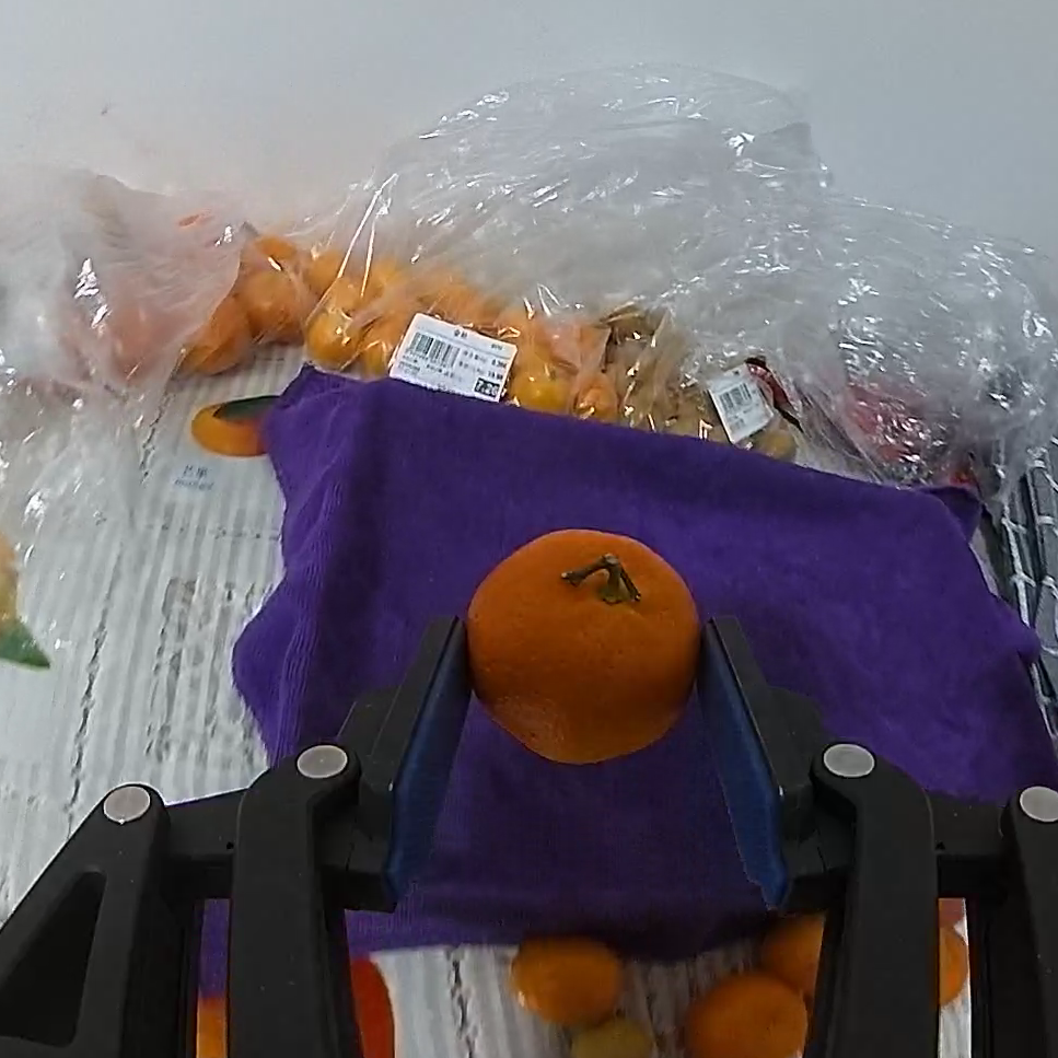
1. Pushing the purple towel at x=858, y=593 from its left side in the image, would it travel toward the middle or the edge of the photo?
the edge
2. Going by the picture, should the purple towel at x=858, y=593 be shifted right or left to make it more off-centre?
right
